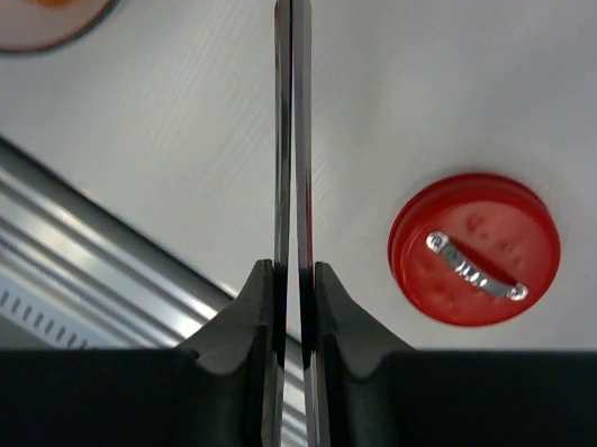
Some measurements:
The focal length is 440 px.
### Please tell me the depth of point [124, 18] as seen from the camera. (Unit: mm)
267 millimetres

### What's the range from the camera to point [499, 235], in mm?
273 millimetres

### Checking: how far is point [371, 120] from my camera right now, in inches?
10.8 inches

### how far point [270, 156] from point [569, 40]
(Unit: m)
0.188 metres

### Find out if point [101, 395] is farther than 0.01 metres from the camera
Yes

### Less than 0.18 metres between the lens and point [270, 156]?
No

